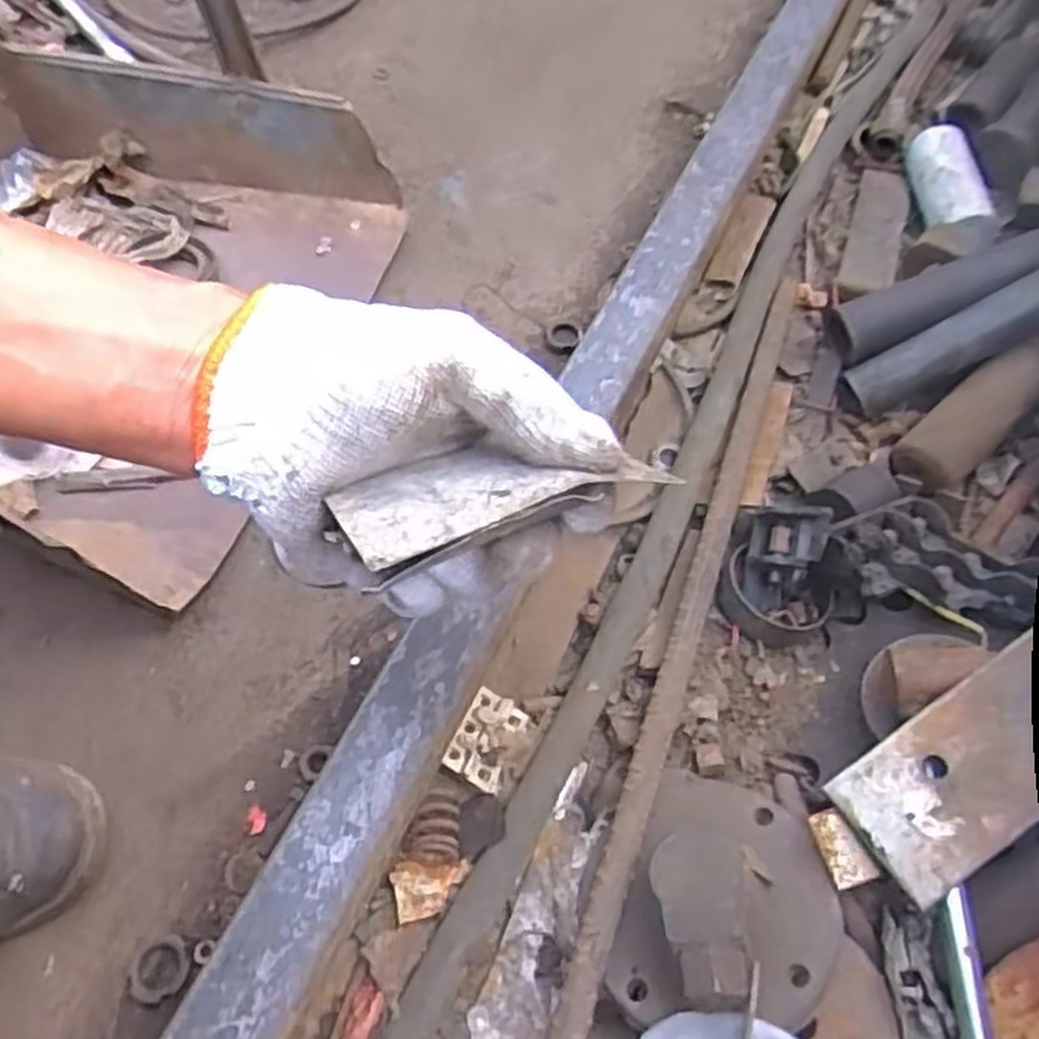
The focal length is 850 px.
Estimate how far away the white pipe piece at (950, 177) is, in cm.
63.2
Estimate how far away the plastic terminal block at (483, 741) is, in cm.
41.6
